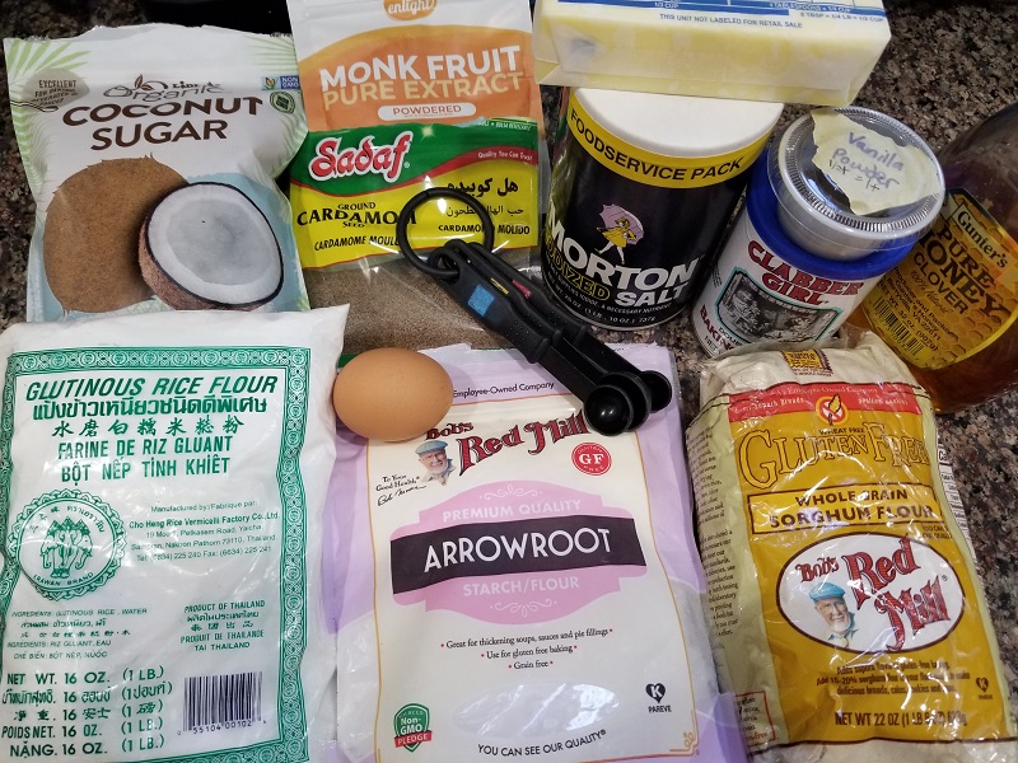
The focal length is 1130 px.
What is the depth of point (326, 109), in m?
0.612
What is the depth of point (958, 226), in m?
0.528
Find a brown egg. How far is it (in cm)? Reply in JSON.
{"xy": [392, 394], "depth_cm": 53.3}
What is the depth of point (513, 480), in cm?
56.4
